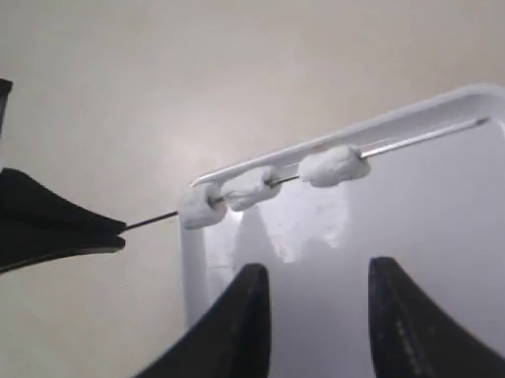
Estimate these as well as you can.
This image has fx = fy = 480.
Need the left-right offset of the thin metal skewer located at 460,127 wrt the fingertips. (Unit: centimeters) Number only. Count right as positive.

9

Question for the scene: gripper goes 10 cm ahead in its facing direction — is the thin metal skewer located at 460,127 still beyond it? Reply YES or NO.

YES.

Q: lateral offset of the white tray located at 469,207 from the end effector's fingertips. (Unit: centimeters) Number only. Count right as positive.

9

Need depth of the white tray from the camera. (Unit: centimeters) Number only.

29

